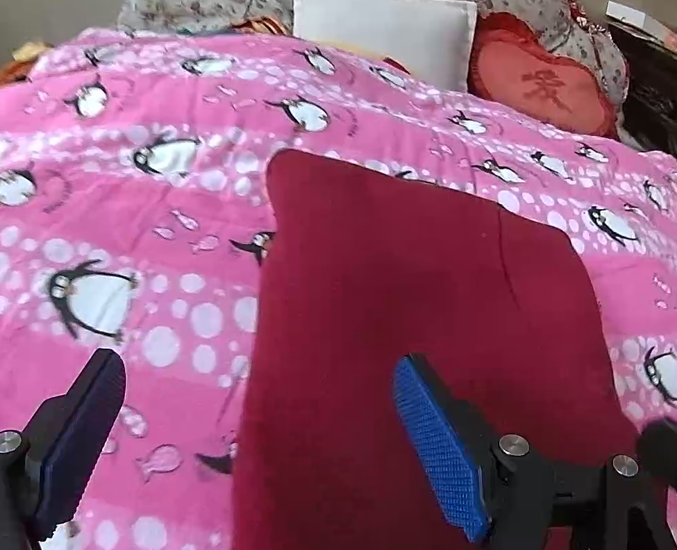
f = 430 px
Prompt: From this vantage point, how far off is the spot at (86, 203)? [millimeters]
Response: ~238mm.

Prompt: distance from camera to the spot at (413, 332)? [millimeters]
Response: ~167mm.

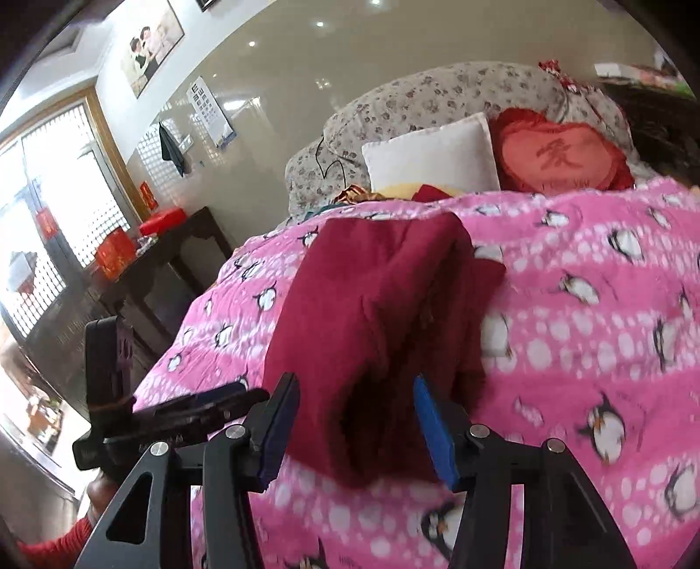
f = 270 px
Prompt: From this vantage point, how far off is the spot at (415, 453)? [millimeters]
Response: ~158mm.

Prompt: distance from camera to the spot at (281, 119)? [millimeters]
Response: ~1042mm.

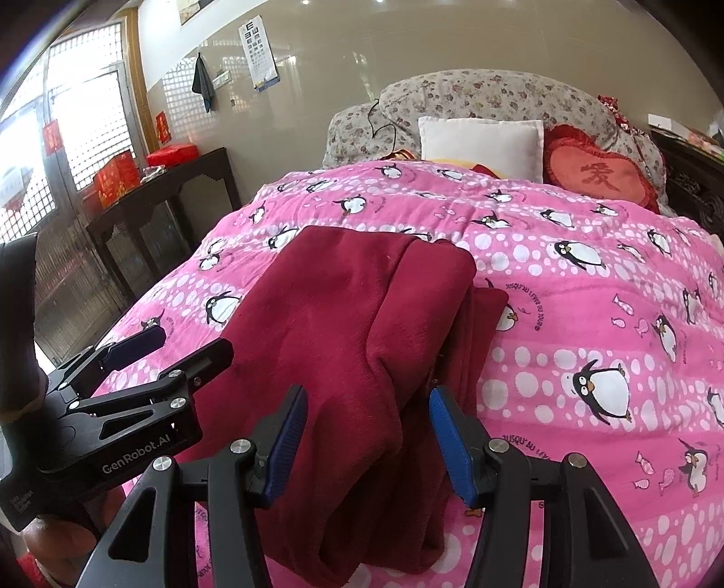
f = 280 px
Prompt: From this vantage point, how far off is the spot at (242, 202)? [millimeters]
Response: ~1665mm.

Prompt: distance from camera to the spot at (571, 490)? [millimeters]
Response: ~48mm.

